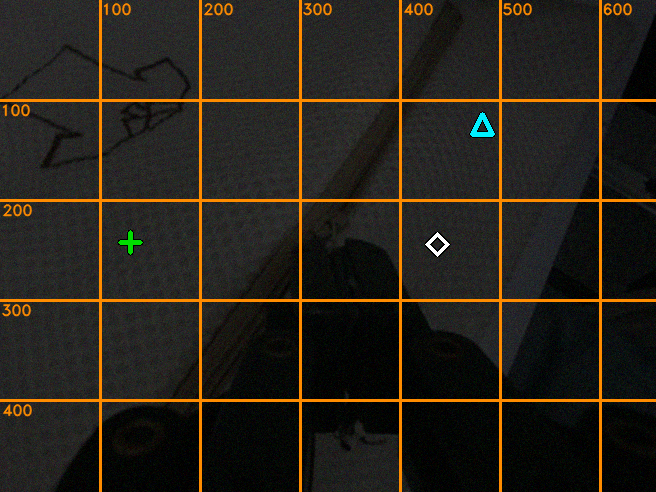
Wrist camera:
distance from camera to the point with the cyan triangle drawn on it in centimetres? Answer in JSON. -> {"value_cm": 17.4}
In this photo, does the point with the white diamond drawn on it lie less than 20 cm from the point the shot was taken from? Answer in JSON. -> {"value": true}
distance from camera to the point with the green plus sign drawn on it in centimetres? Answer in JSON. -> {"value_cm": 13.3}
